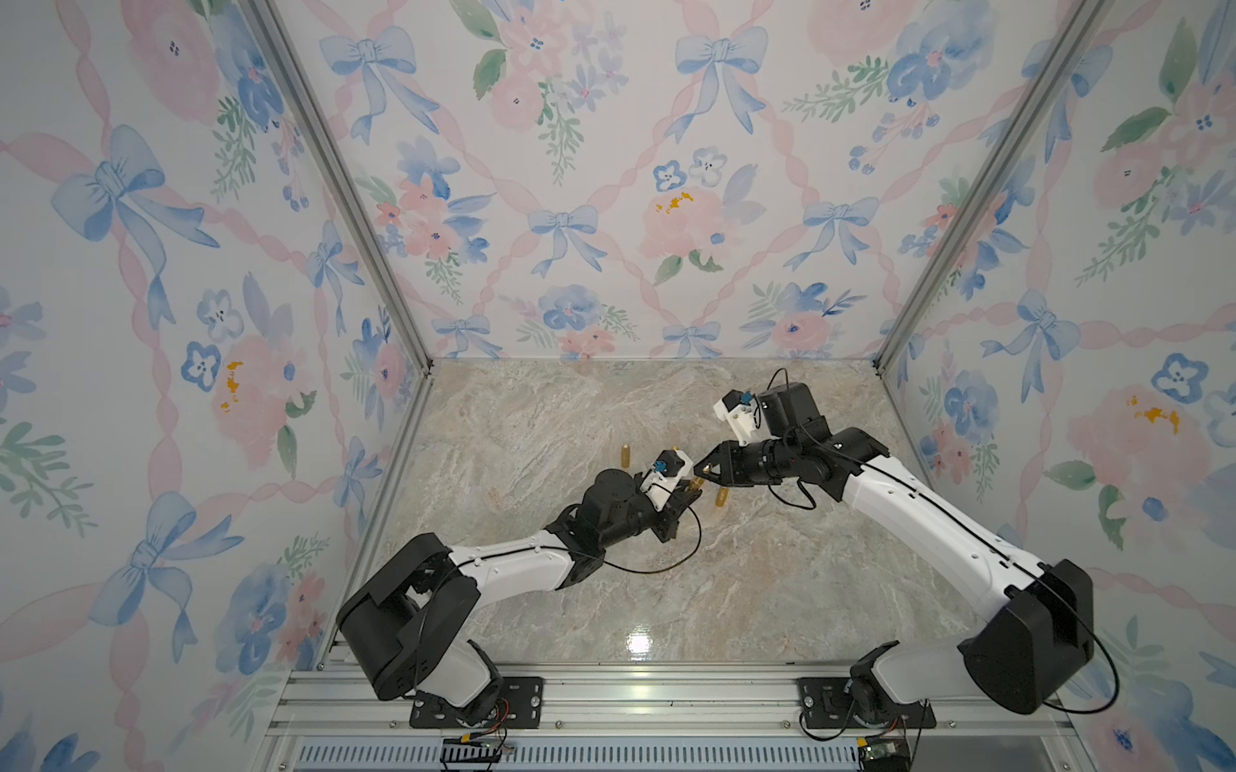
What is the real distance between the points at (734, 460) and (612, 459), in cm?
39.8
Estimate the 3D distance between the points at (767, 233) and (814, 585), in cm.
70.3
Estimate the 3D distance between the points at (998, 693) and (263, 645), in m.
0.94
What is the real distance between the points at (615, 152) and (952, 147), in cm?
60.4
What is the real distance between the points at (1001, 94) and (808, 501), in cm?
76.6
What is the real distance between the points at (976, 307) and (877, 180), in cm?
31.9
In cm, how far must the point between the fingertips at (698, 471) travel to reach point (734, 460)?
10.6
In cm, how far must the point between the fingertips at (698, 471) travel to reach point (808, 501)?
18.6
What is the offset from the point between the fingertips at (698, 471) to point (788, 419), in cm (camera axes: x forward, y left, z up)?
-16.0, -9.4, 8.9
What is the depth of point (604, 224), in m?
0.98
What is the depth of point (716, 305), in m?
1.14
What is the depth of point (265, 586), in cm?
71.9
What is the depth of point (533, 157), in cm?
88.7
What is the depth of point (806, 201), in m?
0.95
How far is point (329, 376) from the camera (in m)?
0.88
